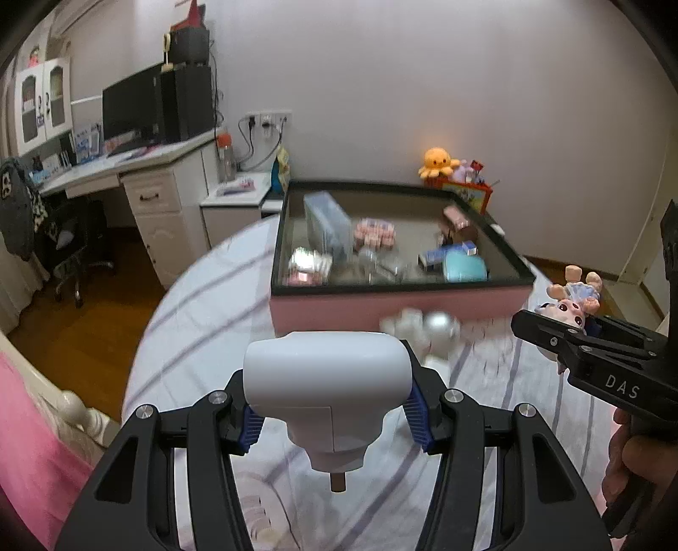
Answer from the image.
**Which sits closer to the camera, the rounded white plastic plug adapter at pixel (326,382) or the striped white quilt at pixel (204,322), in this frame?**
The rounded white plastic plug adapter

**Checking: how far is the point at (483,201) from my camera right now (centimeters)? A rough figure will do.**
115 centimeters

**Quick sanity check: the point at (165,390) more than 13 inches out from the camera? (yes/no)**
No

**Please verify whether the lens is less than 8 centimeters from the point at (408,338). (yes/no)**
No

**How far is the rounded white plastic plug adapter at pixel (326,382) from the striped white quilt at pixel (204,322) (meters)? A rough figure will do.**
0.20 meters

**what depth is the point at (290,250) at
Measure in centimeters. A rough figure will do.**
31 centimeters

